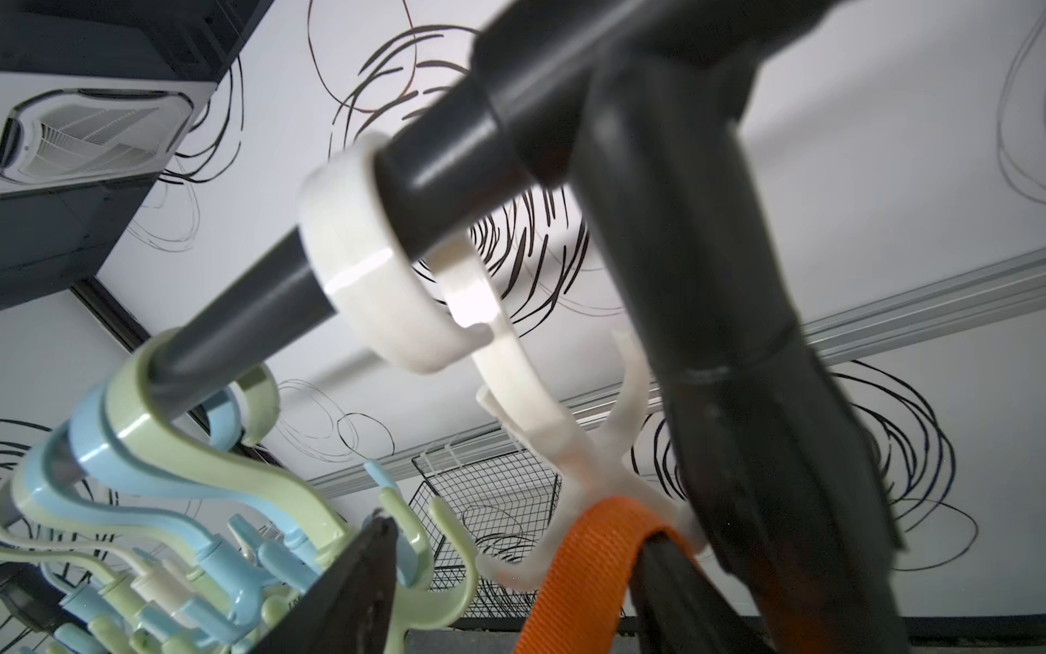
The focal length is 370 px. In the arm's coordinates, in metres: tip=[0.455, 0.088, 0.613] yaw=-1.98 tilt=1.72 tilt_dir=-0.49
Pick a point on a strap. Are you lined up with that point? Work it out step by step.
Strap: at (572, 623)
Spot straight below the gripper: (514, 533)
Offset right in the picture: about 0.011 m
Offset up in the picture: about -0.023 m
Picture right, in the arm's axes = (cos(yaw), sin(yaw)) = (cos(-1.98), sin(-1.98)) = (-0.398, -0.917)
Picture up, in the arm's axes = (-sin(yaw), cos(yaw)) = (0.917, -0.398)
Move = offset right * picture right + offset up * picture up = 0.011 * (-0.398, -0.917) + (-0.023) * (0.917, -0.398) = (-0.025, -0.001) m
Goal = tip + move = (0.455, 0.088) + (-0.025, -0.001) = (0.430, 0.087) m
Length of the move = sqrt((-0.025)^2 + (-0.001)^2) = 0.025 m
Lined up (within 0.02 m)? 0.025 >= 0.02, so no
